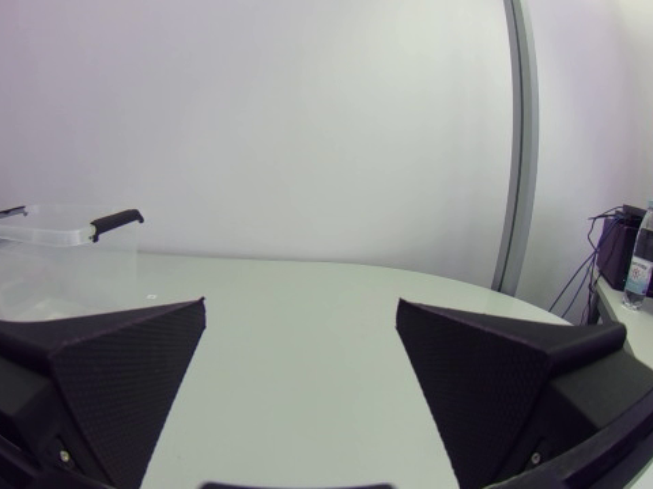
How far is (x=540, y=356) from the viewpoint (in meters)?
0.043

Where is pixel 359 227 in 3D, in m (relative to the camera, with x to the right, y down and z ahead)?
(0.090, -0.045, 0.828)

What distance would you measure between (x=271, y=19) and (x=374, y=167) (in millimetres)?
494

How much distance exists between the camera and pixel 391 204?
32.41 inches

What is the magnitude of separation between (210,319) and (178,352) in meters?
0.427

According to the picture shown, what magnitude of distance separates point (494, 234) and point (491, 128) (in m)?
0.333

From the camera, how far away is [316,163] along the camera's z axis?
76.9 centimetres

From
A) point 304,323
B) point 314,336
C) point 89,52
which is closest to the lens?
point 314,336

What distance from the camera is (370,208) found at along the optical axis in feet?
2.687

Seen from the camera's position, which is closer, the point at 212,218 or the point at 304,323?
the point at 304,323

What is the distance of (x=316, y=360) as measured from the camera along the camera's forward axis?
1.313ft

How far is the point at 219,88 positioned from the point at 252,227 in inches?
14.81

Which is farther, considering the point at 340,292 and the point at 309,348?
the point at 340,292

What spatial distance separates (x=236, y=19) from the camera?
0.637 m

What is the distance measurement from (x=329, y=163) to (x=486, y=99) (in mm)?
533

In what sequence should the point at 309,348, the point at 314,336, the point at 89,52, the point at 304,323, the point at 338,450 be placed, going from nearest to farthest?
the point at 338,450
the point at 309,348
the point at 314,336
the point at 304,323
the point at 89,52

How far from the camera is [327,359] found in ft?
1.329

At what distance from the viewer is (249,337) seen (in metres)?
0.434

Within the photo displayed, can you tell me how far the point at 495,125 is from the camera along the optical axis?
2.625 feet

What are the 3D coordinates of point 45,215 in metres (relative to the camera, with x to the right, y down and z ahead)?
(-0.515, -0.046, 0.393)

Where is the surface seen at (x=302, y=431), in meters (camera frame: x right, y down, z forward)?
(-0.021, 0.191, 0.273)

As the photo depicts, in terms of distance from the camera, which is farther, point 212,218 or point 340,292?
point 212,218

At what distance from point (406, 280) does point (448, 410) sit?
2.190ft
